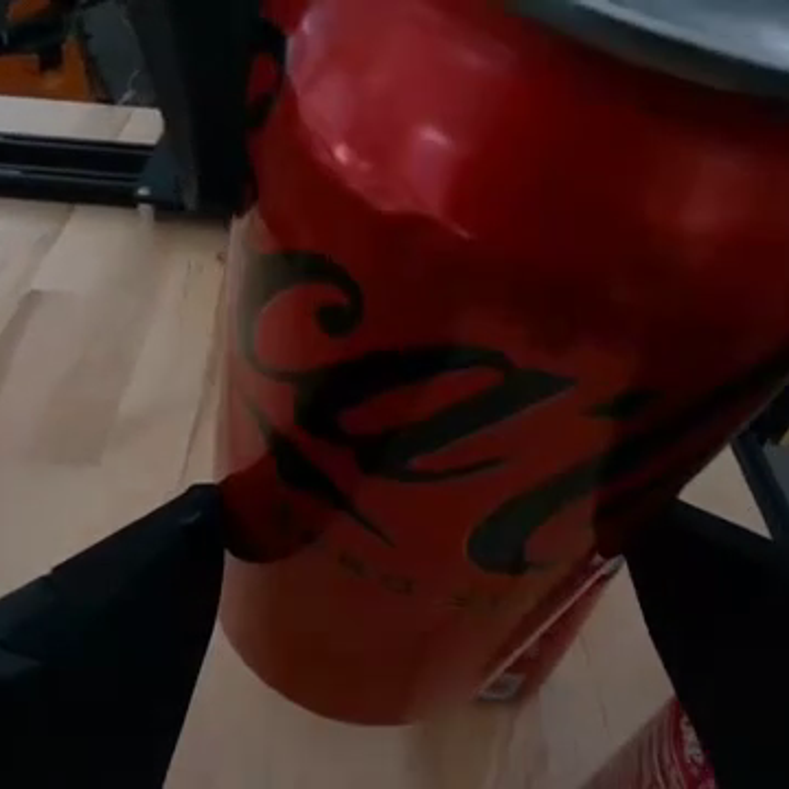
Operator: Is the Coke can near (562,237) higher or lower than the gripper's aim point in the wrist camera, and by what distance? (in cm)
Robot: 4.8 up
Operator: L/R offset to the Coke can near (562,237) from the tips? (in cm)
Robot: 0.5 right
